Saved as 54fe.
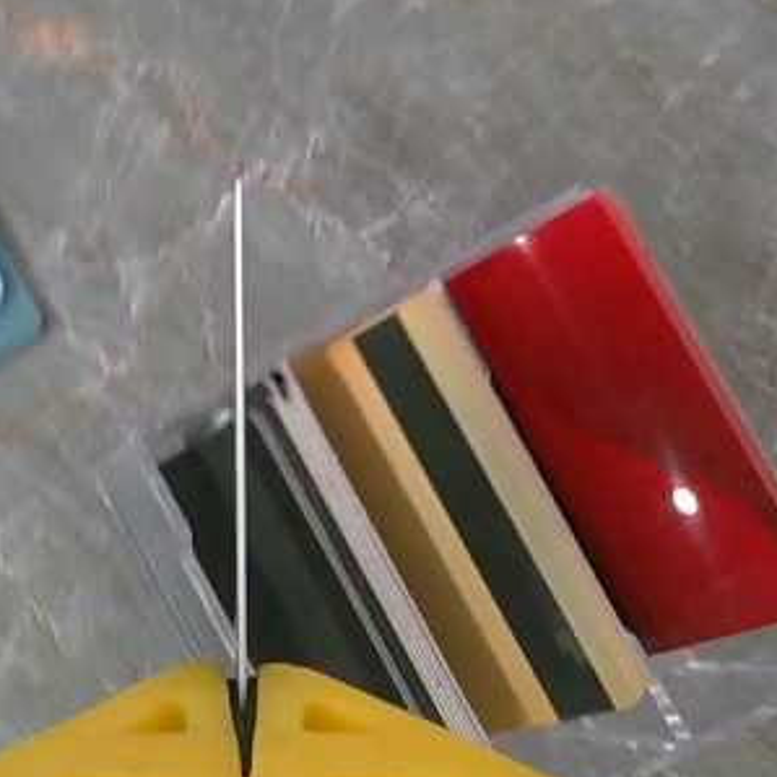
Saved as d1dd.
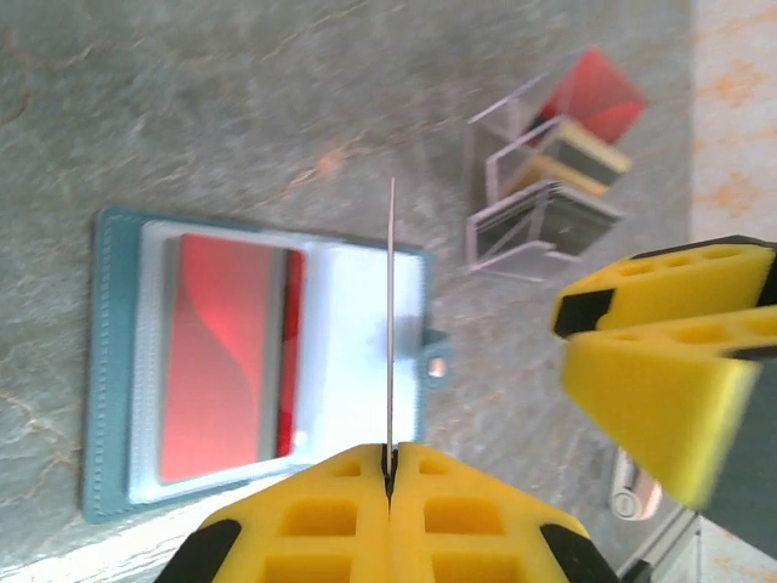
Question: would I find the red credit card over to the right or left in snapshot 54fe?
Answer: right

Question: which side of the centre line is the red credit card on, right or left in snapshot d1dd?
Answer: left

